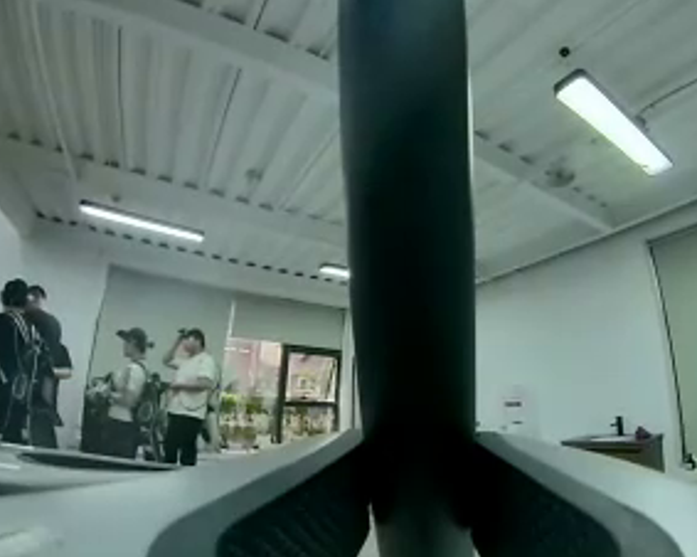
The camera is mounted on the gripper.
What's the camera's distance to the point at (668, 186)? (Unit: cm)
281.1 cm
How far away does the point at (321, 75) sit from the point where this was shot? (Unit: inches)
81.5 in
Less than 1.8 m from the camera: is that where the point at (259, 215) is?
No
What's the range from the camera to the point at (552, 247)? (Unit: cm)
413.2 cm
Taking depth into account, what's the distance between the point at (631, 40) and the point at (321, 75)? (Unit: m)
1.925 m
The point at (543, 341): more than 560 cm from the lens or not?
No
